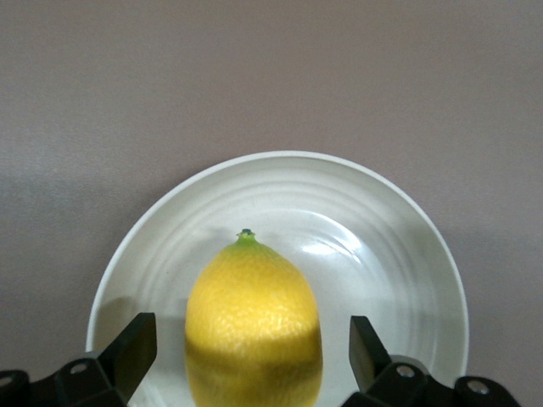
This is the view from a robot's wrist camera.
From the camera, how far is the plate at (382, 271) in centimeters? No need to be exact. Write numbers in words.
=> Eighteen centimetres.
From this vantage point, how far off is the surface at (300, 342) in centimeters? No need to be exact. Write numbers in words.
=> Twelve centimetres.
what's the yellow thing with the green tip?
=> It's a lemon.
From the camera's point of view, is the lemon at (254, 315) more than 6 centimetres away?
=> Yes.
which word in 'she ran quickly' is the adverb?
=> The adverb is 'quickly'.
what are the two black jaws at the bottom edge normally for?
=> They're for gripping and holding objects.
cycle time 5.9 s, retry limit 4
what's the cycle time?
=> 5.9 s
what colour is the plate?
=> The plate is white.
